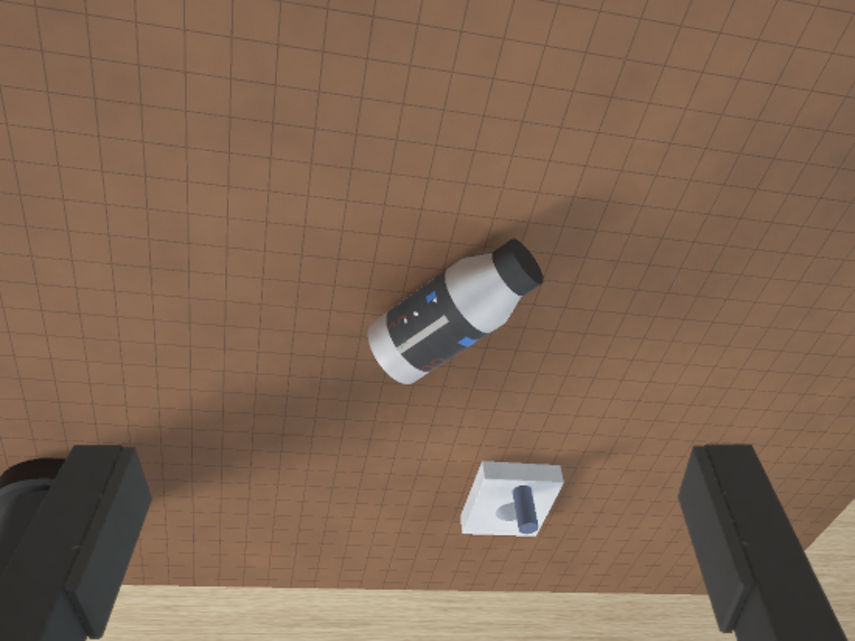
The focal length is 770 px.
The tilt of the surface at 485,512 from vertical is 90°.
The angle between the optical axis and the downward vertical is 44°.
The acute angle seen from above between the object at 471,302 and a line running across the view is 42°.
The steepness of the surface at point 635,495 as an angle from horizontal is 0°.
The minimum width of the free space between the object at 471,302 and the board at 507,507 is 0.14 m.
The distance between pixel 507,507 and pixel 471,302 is 0.27 m.
